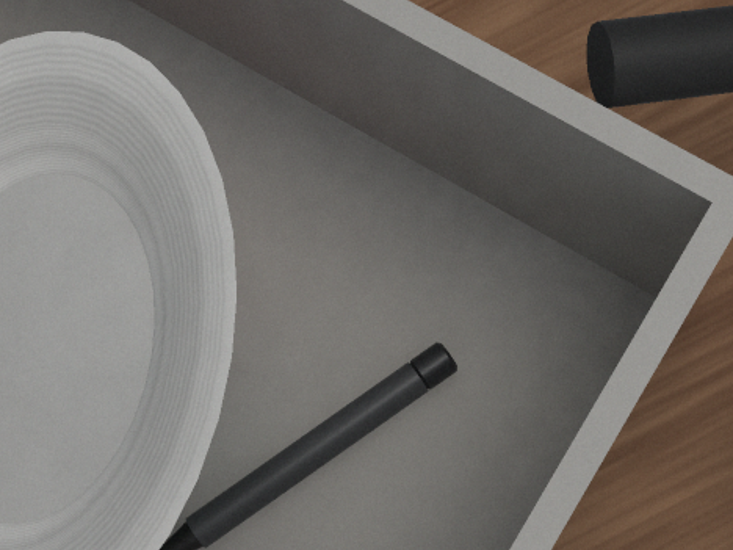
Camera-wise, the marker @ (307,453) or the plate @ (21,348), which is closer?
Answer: The plate sits closer.
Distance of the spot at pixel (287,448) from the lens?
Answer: I'd estimate 19.0 inches.
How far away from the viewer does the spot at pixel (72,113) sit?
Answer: 15.4 inches or so.
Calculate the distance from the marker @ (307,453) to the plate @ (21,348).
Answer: Best guess: 4.5 inches.
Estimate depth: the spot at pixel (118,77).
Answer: Roughly 14.9 inches.
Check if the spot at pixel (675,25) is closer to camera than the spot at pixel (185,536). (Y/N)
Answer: Y
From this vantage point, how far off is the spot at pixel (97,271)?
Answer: The spot at pixel (97,271) sits about 15.1 inches away.
